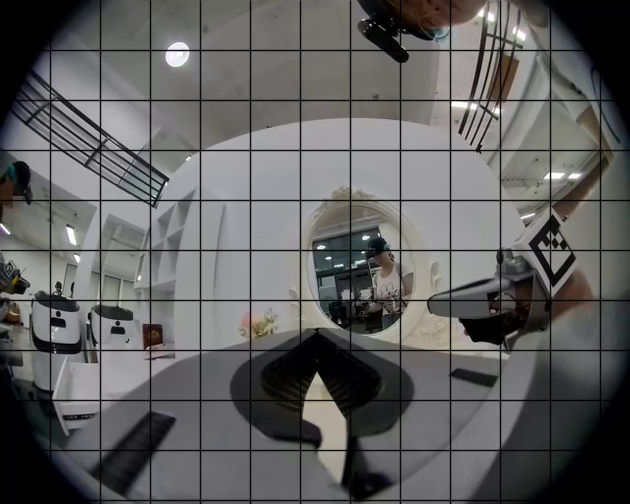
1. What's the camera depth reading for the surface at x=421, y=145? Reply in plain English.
I'd say 693 millimetres.
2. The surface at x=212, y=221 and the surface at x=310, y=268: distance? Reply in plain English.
Best guess: 766 millimetres.
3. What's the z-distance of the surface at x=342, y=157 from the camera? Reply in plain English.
I'd say 825 millimetres.
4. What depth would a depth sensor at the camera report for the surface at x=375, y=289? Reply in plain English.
That's 572 millimetres.
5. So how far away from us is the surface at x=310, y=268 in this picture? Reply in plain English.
It's 676 millimetres away.
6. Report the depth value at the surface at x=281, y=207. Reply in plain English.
Looks like 836 millimetres.
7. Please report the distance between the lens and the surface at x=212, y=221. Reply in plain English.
About 884 millimetres from the camera.
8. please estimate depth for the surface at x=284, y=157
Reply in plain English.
Roughly 994 millimetres.
